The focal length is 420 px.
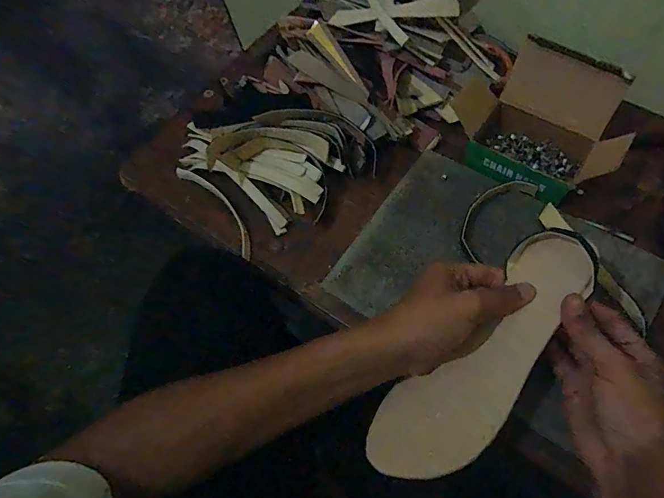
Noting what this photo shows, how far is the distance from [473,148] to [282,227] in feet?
0.78

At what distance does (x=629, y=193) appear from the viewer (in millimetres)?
451

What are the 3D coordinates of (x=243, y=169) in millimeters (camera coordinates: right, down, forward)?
(-101, -92, 511)

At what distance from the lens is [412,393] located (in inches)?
14.63

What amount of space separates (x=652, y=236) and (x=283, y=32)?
20.85 inches

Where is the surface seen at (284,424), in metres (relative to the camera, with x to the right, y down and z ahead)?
(-0.035, 0.134, 0.316)

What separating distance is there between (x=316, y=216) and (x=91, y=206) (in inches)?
11.08

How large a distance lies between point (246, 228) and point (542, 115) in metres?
0.37

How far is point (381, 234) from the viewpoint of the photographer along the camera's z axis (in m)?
0.45

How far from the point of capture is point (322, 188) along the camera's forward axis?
478 mm

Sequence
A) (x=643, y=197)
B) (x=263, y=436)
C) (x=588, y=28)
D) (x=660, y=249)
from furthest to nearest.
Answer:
(x=588, y=28), (x=643, y=197), (x=660, y=249), (x=263, y=436)

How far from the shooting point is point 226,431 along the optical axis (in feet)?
1.02

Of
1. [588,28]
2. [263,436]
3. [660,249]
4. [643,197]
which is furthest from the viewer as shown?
[588,28]

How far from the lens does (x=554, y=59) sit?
17.21 inches

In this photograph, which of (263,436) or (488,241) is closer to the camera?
(263,436)

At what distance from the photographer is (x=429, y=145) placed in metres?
0.51

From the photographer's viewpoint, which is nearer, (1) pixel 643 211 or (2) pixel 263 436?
(2) pixel 263 436

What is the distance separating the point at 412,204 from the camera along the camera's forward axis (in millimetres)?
463

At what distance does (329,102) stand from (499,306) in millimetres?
345

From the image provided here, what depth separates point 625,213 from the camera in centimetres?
43.6

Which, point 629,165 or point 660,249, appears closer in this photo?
point 660,249

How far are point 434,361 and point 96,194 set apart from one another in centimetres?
45.4

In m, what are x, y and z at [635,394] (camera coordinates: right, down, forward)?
(0.203, 0.097, 0.252)
